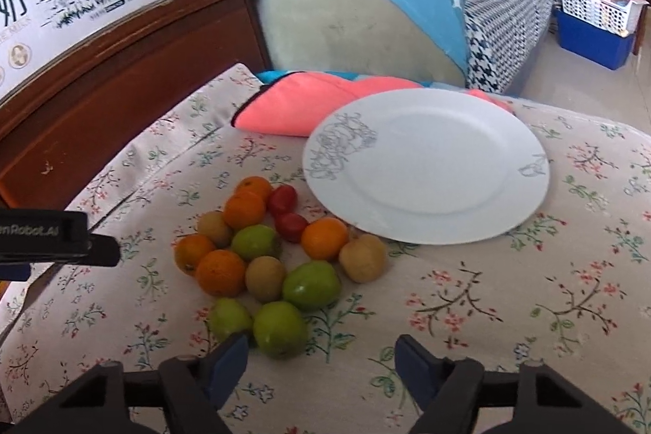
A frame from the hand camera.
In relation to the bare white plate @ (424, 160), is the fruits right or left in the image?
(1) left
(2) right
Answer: (1) left
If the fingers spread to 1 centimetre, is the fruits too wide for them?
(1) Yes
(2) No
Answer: (1) Yes
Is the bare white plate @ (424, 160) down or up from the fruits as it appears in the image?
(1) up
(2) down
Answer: (1) up
